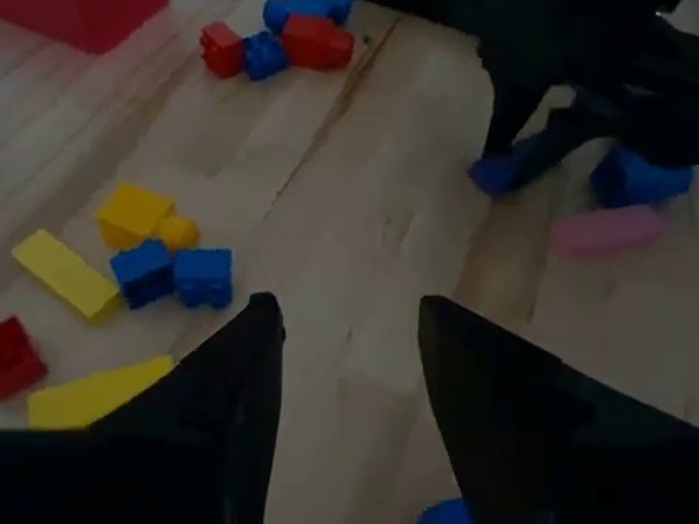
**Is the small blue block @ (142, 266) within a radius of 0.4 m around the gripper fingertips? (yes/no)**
yes

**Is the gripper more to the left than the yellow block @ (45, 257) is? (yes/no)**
no

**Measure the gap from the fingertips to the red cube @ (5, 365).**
roughly 9.6 in

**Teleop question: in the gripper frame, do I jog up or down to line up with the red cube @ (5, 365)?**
down

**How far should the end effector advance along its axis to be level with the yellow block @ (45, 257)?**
roughly 8.0 in

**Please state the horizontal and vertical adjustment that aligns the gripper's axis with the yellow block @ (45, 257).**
6.7 in left, 2.8 in down

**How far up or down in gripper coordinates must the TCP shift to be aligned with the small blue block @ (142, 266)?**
2.7 in down

